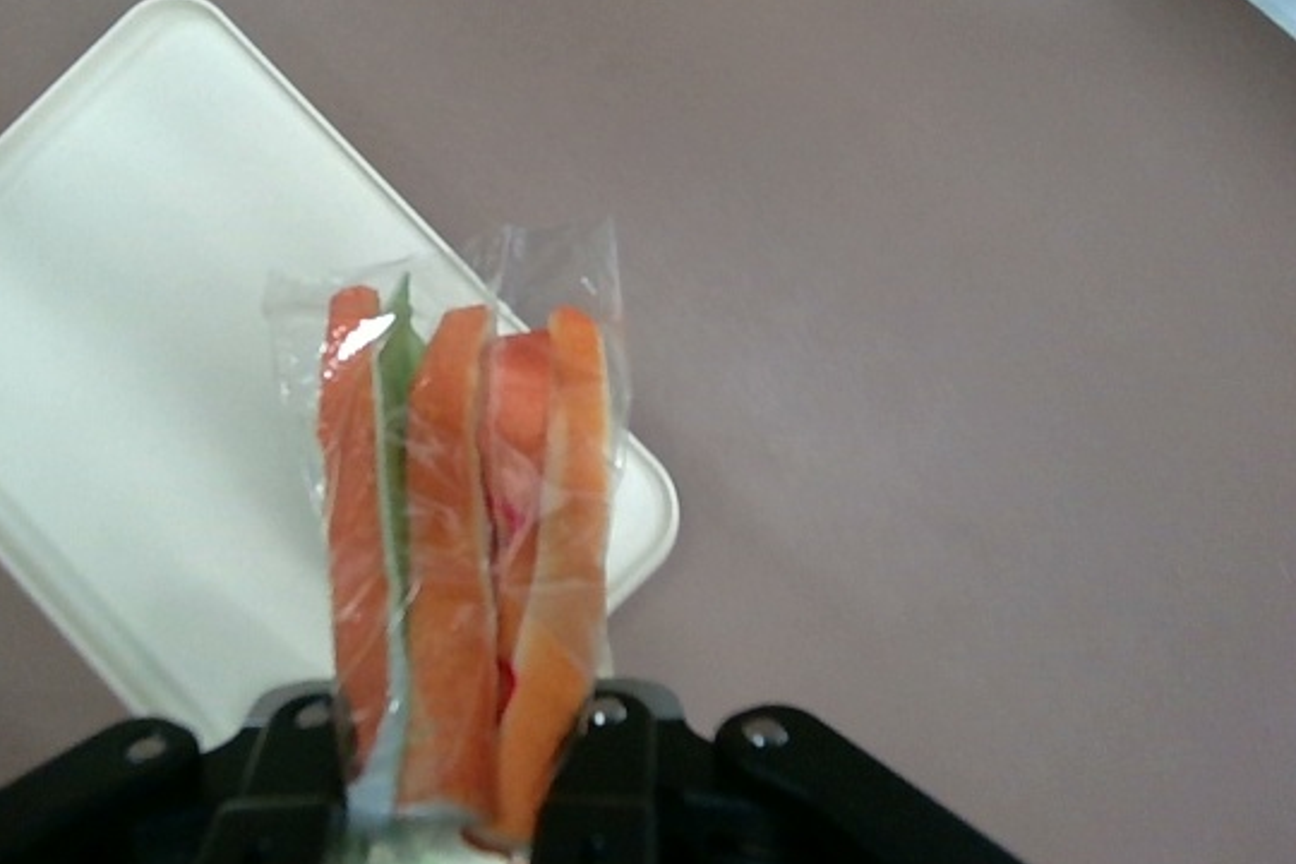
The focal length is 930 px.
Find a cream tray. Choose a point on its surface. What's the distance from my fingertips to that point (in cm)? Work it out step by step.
Where the fingertips would meet: at (482, 633), depth ≈ 15.5 cm
Cream tray: at (78, 363), depth ≈ 46.4 cm
Forward = object depth - fingertip depth = 46.4 - 15.5 = 30.9 cm
Right of the fingertips ≈ -22.3 cm
Down from the fingertips ≈ -2.9 cm
Distance = sqrt(forward^2 + right^2 + down^2) = sqrt(30.9^2 + (-22.3)^2 + (-2.9)^2) = 38.2 cm
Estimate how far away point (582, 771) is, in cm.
9.6
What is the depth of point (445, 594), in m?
0.116
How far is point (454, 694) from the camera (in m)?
0.108
